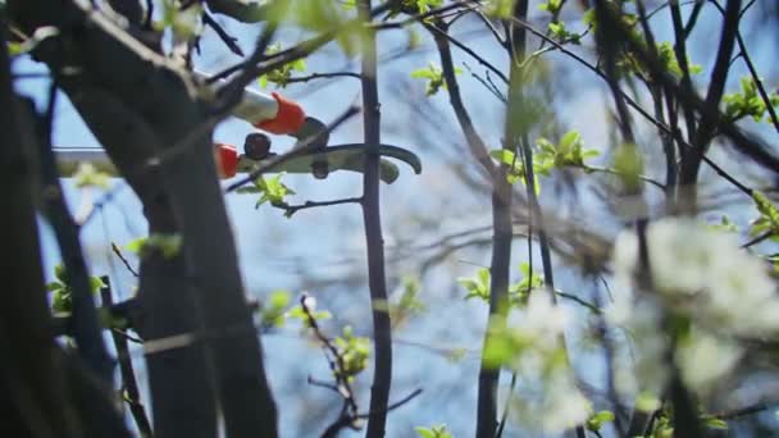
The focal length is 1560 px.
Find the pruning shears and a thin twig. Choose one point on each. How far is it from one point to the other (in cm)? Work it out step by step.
Pruning shears: pixel (260, 144), depth ≈ 164.3 cm
Thin twig: pixel (315, 204), depth ≈ 171.3 cm
Offset in the image plane ≈ 8.3 cm
Depth offset = 171.3 - 164.3 = 7.0 cm
Distance = √(offset in the image plane² + depth offset²) = √(8.3² + 7.0²) = 10.9 cm
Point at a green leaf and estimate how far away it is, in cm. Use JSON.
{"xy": [156, 245], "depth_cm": 116.7}
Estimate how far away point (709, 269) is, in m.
1.10
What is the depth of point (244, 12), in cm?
149.3
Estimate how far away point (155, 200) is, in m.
1.23
